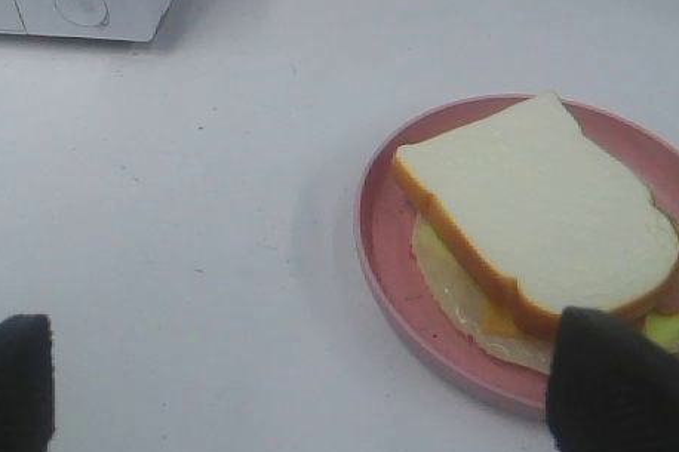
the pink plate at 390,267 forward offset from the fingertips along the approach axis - 259 millimetres.
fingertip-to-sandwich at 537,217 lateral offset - 122 millimetres to the right.
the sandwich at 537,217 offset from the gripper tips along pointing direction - 231 millimetres.
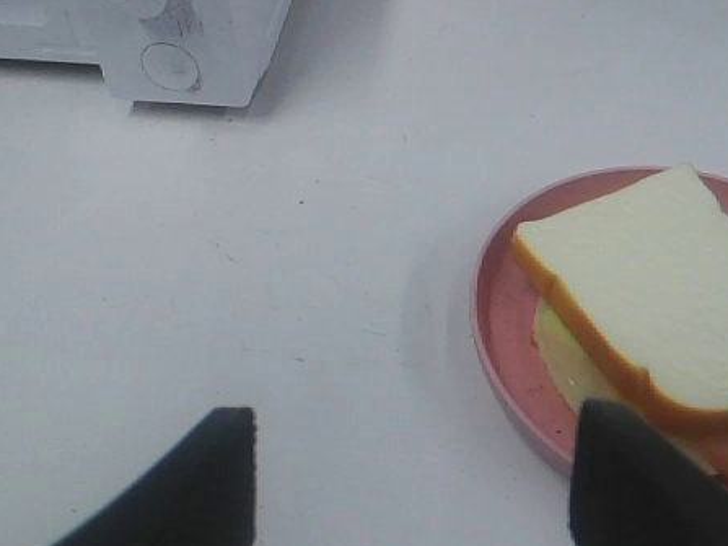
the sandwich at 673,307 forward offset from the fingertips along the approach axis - 228 millimetres.
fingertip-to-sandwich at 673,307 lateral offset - 121 millimetres to the right.
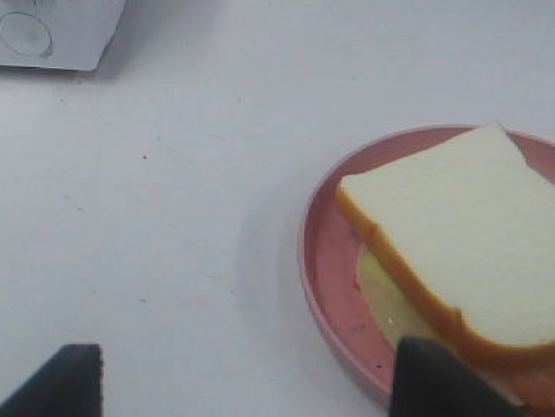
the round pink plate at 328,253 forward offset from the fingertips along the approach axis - 279 millimetres.
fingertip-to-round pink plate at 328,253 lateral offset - 53 millimetres to the right.
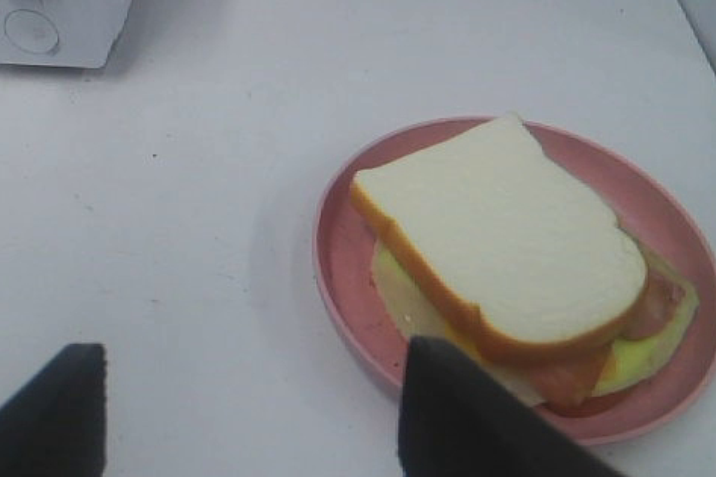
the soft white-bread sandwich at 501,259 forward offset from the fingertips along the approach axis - 221 millimetres.
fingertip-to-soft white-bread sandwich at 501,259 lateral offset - 123 millimetres to the right.
